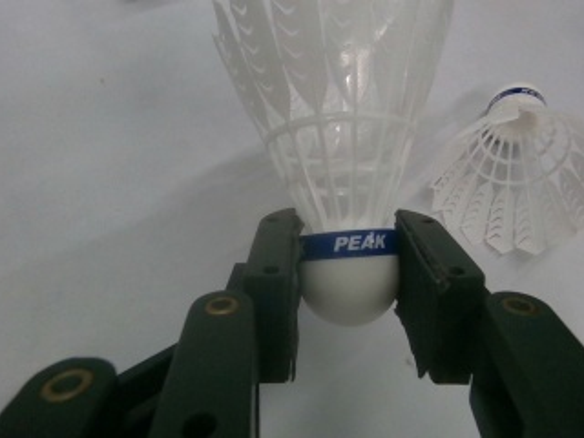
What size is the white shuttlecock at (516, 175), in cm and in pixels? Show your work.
Physical size ~ 6.5 cm
Edges: (469, 128), (574, 233)
Size in pixels = sqrt((574 - 469)**2 + (233 - 128)**2) = 148 px
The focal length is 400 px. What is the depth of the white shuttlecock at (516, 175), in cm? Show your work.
Depth = focal length * physical size / size in pixels = 400 * 6.5 / 148 = 17.6 cm
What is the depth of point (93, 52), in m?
0.156
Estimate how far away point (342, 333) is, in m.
0.143
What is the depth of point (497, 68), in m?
0.218
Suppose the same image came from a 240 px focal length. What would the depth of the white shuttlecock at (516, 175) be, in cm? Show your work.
Depth = focal length * physical size / size in pixels = 240 * 6.5 / 148 = 10.5 cm
